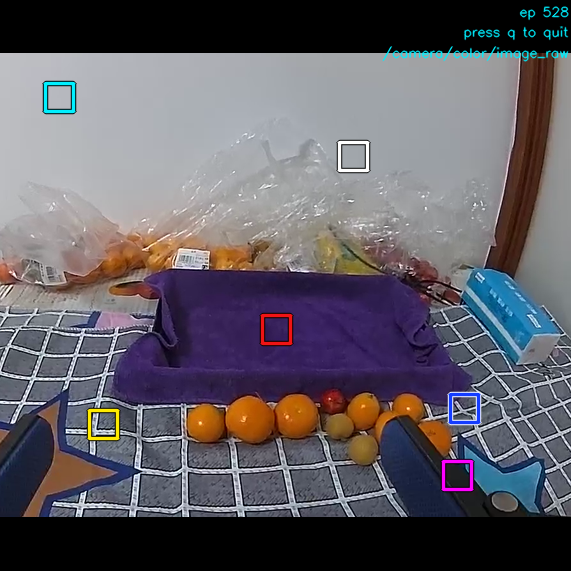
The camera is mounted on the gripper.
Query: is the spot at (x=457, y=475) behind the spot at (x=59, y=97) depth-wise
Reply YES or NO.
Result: NO
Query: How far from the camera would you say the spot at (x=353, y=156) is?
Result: about 64.9 cm
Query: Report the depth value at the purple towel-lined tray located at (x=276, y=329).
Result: about 48.5 cm
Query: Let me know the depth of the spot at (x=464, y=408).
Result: about 39.4 cm
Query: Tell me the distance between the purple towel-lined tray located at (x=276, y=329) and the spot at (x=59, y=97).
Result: about 48.6 cm
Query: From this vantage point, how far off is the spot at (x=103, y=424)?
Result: about 30.5 cm
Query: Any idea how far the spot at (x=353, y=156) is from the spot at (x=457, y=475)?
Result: about 63.2 cm
